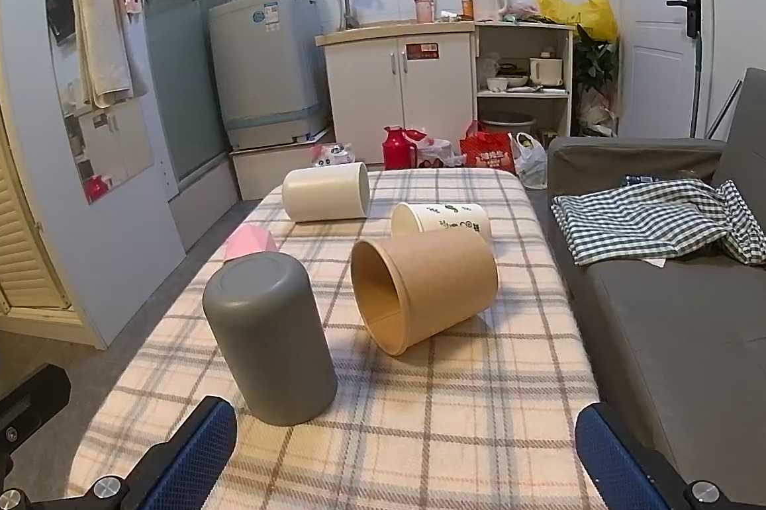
Q: Pick the farther one: the striped cloth at 667,217 or the white printed cup at 409,217.
A: The striped cloth.
Q: is the brown paper cup at 416,286 over 3 centimetres wide
A: Yes.
Q: What's the z-distance of the brown paper cup at 416,286 from the camera? A rough figure will do. Write numbers in words.
A: Twenty-seven centimetres.
Q: What is the longest dimension of the brown paper cup at 416,286? A rough figure will do. Write numbers in words.
A: Twelve centimetres.
